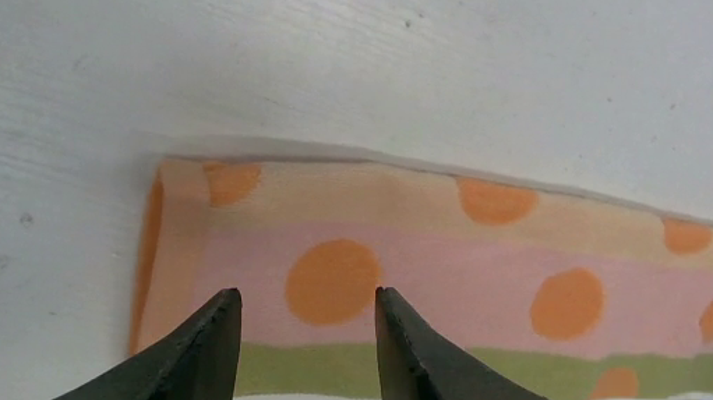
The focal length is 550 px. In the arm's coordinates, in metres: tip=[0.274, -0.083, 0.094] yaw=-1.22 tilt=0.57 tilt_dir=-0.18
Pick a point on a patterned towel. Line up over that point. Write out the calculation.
Patterned towel: at (589, 298)
Where the gripper would land: (254, 199)
Gap right in the image ≈ 0.188 m
Gap up in the image ≈ -0.082 m
Image right, in the arm's axes = (cos(yaw), sin(yaw)) = (cos(-1.22), sin(-1.22)) = (0.344, -0.939)
Image up, in the arm's axes = (-sin(yaw), cos(yaw)) = (0.939, 0.344)
Move = gap right × image right + gap up × image up = 0.188 × (0.344, -0.939) + (-0.082) × (0.939, 0.344) = (-0.012, -0.205) m
New position = tip + move = (0.274, -0.083) + (-0.012, -0.205) = (0.262, -0.288) m
Distance to move = √((-0.012)² + (-0.205)²) = 0.205 m
Already lined up (within 0.02 m)? 0.205 ≥ 0.02, so no
